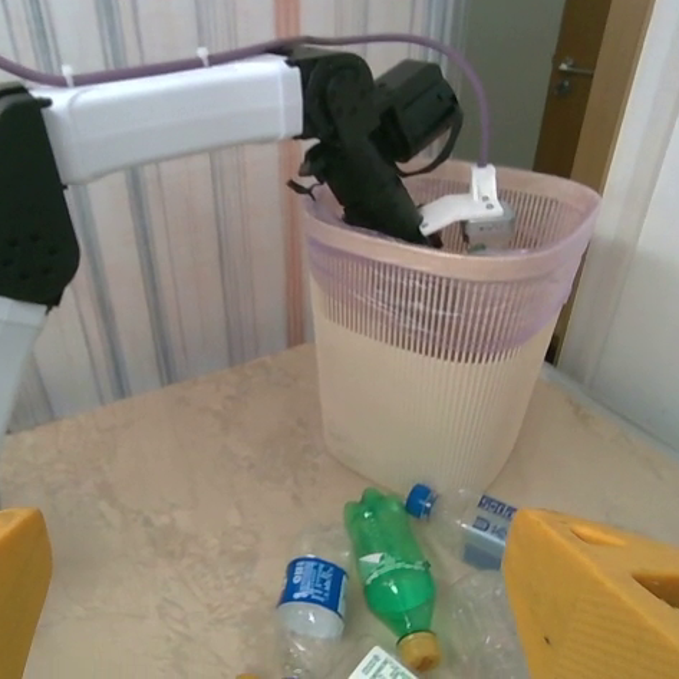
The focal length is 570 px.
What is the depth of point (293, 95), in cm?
39.8
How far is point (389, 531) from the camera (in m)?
0.512
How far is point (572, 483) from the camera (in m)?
0.622
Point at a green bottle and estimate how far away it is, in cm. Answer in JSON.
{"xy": [394, 572], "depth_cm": 47.3}
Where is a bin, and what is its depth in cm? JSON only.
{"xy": [448, 378], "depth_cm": 49.8}
